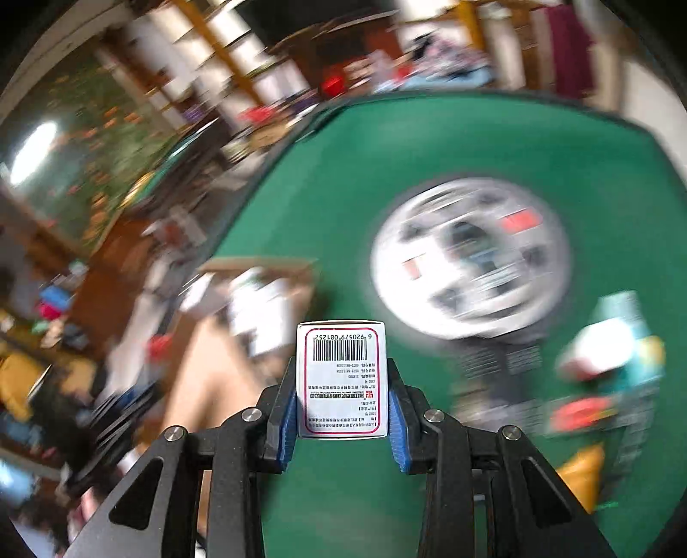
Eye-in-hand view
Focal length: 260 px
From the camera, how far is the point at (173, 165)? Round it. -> Approximately 124 centimeters
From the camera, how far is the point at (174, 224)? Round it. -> Approximately 201 centimeters
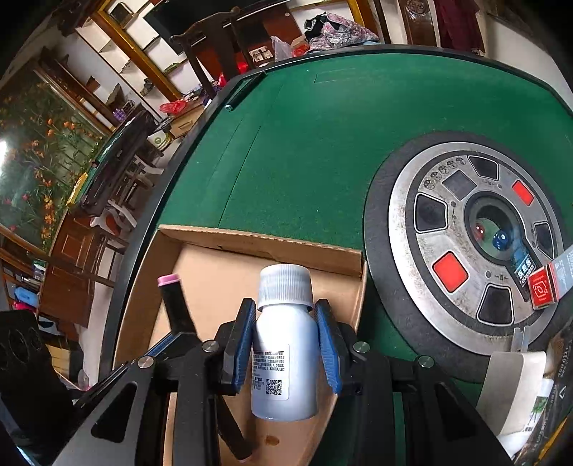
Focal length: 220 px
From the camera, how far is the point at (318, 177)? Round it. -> Approximately 19 centimeters
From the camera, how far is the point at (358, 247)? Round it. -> Approximately 15 centimeters
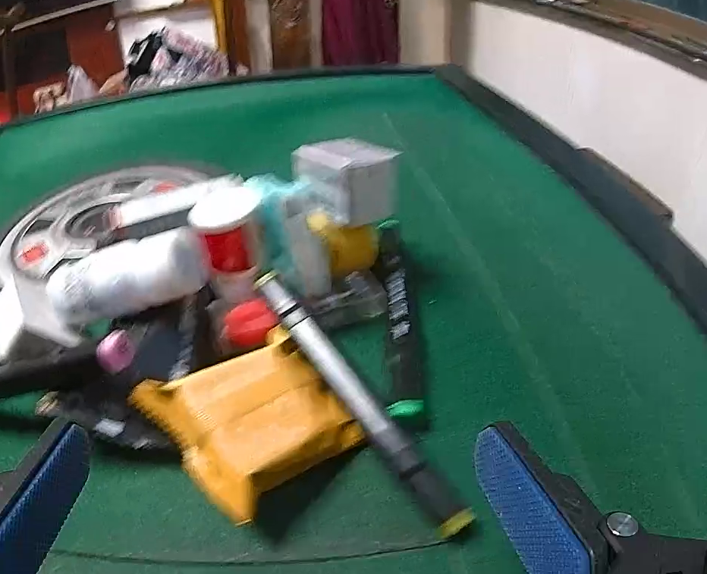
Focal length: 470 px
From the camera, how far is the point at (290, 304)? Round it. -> Approximately 21 centimeters
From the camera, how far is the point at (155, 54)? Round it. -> Approximately 163 centimeters
